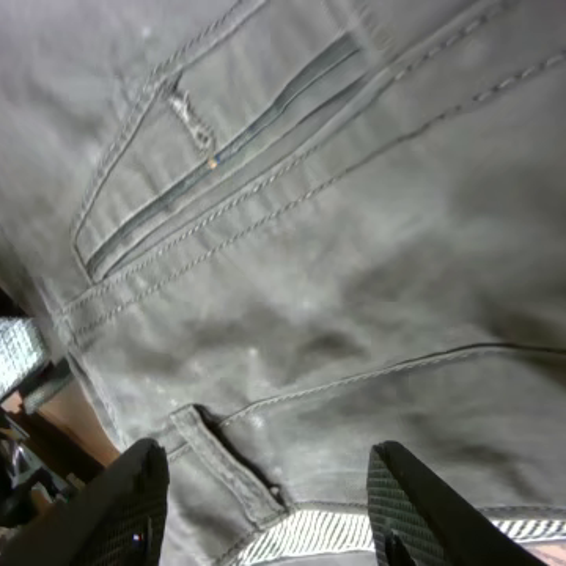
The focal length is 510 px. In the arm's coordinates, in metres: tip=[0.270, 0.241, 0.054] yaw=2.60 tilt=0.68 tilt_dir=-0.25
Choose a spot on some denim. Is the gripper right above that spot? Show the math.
Denim: pixel (362, 222)
Spot straight below the gripper: (399, 321)
Error right in the image ~ -0.014 m
Error up in the image ~ 0.023 m
Image right, in the arm's axes = (cos(yaw), sin(yaw)) = (cos(2.60), sin(2.60)) = (-0.857, 0.516)
Image up, in the arm's axes = (-sin(yaw), cos(yaw)) = (-0.516, -0.857)
Move = error right * image right + error up * image up = -0.014 * (-0.857, 0.516) + 0.023 * (-0.516, -0.857) = (0.000, -0.027) m
New position = tip + move = (0.270, 0.241) + (0.000, -0.027) = (0.270, 0.214) m
Distance to move = sqrt(0.000**2 + (-0.027)**2) = 0.027 m
Lined up (within 0.02 m)? 0.027 >= 0.02, so no
